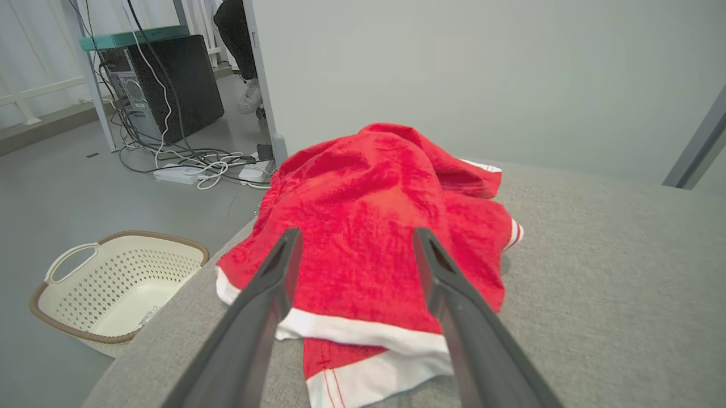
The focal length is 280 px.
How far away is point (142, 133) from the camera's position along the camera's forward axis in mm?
1190

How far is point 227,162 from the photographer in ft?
3.552

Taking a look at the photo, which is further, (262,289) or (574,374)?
(574,374)

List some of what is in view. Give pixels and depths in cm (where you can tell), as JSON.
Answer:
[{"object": "garment", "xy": [374, 226]}, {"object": "basket", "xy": [108, 283], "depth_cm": 56.5}, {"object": "power strip", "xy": [187, 170], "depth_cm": 103.3}]

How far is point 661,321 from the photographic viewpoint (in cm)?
18.7

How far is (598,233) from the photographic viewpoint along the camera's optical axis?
26.8cm

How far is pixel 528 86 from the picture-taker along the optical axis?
1.833 feet

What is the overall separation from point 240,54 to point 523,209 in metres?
1.248

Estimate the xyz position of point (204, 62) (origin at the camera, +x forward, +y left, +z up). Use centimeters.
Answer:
(133.3, 77.4, 74.5)

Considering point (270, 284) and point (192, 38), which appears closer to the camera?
point (270, 284)

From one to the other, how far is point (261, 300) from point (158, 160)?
1371 millimetres

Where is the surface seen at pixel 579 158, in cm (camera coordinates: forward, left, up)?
(60.5, -48.1, 12.3)

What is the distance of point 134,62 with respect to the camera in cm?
101.0

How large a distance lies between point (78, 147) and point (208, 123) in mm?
585

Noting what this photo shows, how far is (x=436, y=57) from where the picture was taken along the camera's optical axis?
0.584m

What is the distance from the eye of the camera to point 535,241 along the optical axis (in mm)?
261

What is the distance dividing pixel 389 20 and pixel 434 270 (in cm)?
64.7

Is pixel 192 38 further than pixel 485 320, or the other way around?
pixel 192 38
